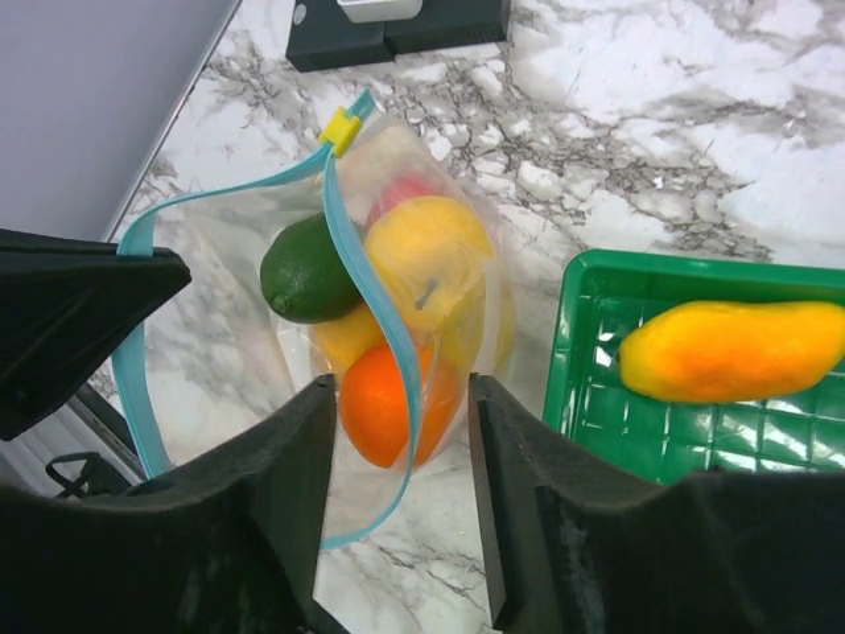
Reading the picture as a north-up map, is the dark green fruit seen at 306,283 further north than the round toy fruit seen at 371,402?
Yes
If objects in the photo were listed from top to bottom, which of the dark green fruit seen at 306,283 or the round toy fruit seen at 371,402 would come later?
The round toy fruit
